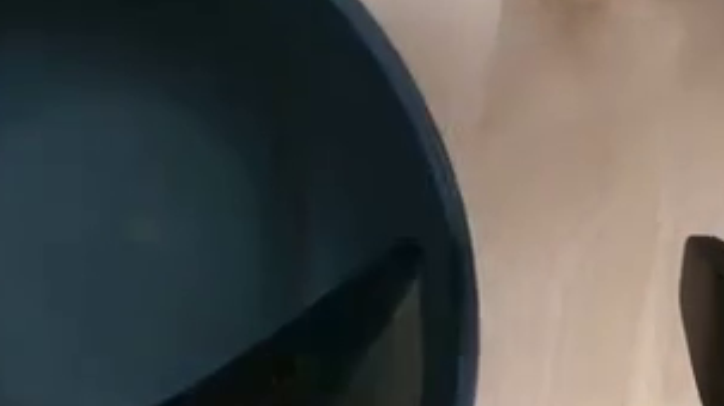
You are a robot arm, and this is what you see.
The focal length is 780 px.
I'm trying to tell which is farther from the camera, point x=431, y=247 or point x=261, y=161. Point x=261, y=161
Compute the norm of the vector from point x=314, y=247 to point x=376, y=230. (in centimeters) 2.1 centimeters
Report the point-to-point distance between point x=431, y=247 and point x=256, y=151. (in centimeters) 6.5 centimeters
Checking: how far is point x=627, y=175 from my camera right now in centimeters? 18.5 centimeters
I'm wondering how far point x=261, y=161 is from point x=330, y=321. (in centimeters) 10.1 centimeters
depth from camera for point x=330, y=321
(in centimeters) 8.0 centimeters
